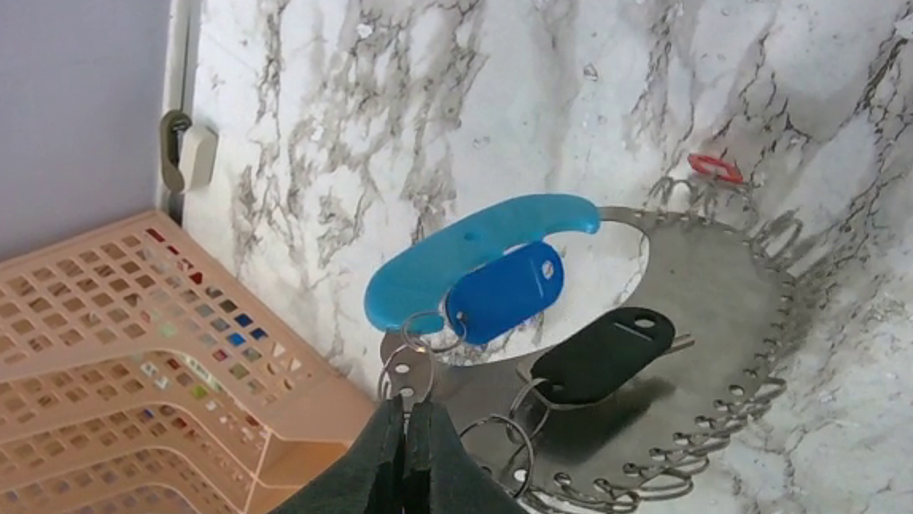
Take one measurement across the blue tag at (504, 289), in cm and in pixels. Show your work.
True span ≈ 2.2 cm
Opposite edges: (491, 263), (522, 322)
Span in pixels = sqrt((522 - 491)^2 + (322 - 263)^2) = 67 px
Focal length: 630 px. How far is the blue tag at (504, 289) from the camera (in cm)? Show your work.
Distance = focal length * true span / span in pixels = 630 * 2.2 / 67 = 20.7 cm
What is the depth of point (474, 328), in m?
0.196
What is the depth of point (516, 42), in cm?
33.9
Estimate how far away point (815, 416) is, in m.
0.340
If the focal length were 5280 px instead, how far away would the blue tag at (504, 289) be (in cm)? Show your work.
Distance = focal length * true span / span in pixels = 5280 * 2.2 / 67 = 173.4 cm
